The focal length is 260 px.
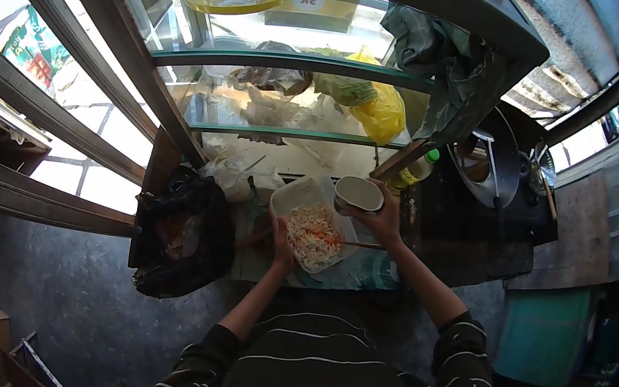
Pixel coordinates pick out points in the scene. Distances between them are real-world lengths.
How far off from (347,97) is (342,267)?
0.43 meters

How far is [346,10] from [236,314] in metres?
0.63

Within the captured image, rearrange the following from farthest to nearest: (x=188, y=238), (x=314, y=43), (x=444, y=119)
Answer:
1. (x=314, y=43)
2. (x=188, y=238)
3. (x=444, y=119)

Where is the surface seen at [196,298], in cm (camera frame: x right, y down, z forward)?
(-58.7, 58.0, 121.7)

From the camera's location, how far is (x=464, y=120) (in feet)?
0.82

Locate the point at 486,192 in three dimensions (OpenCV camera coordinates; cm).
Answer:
(50.0, 0.6, 60.2)

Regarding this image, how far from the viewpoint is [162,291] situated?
0.43 metres

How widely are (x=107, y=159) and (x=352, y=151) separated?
0.60 m

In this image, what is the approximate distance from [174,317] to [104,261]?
550mm

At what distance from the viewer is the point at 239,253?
24.59 inches

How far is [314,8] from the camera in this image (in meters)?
0.44

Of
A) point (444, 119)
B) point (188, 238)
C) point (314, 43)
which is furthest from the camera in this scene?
point (314, 43)

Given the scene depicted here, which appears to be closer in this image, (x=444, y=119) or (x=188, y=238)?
(x=444, y=119)

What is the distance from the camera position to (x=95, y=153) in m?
0.33

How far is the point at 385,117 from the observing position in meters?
0.47

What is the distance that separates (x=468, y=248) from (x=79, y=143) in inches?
39.91

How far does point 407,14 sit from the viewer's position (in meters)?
0.28

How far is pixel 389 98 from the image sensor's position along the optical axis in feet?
1.73

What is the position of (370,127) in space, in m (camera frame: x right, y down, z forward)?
(0.116, -0.121, 0.465)

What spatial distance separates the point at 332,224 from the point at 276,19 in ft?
1.59

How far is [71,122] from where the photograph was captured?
0.24m

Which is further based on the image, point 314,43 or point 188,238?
point 314,43
